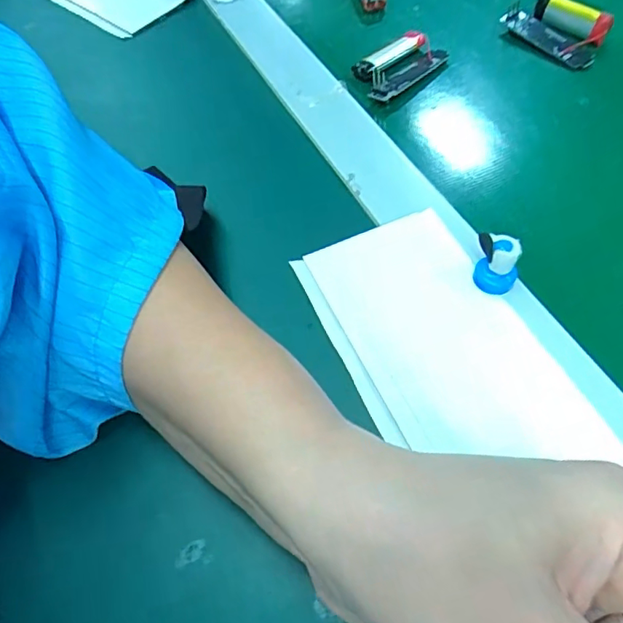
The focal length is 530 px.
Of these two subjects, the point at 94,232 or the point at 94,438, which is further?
the point at 94,438

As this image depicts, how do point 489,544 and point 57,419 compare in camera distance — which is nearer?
point 489,544

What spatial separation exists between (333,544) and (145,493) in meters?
0.112

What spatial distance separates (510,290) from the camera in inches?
9.72

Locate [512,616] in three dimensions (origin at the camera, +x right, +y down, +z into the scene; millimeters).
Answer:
(42, 63, 110)

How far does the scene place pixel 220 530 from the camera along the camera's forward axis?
0.201 metres

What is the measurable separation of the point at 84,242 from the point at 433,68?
0.273 metres

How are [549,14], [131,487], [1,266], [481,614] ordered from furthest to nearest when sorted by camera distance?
[549,14], [131,487], [1,266], [481,614]

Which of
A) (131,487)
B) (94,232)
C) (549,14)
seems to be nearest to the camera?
(94,232)

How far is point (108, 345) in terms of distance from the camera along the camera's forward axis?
17.9 cm

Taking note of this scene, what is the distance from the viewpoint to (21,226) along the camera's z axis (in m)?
0.173

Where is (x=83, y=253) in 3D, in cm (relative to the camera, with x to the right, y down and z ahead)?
(-7.7, -1.9, 18.0)

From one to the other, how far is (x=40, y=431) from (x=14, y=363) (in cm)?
3.4

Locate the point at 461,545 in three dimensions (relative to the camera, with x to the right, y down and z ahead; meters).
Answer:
(0.033, 0.051, 0.117)

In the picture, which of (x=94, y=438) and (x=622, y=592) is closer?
(x=622, y=592)

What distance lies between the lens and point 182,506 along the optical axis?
0.208 meters

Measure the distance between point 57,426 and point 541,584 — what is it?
189 mm

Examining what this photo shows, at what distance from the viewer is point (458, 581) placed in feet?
0.377

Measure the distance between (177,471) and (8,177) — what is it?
12.3 centimetres

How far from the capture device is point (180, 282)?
0.627 feet

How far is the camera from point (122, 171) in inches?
8.56

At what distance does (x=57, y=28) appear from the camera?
45.3 centimetres

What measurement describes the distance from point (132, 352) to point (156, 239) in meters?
0.046
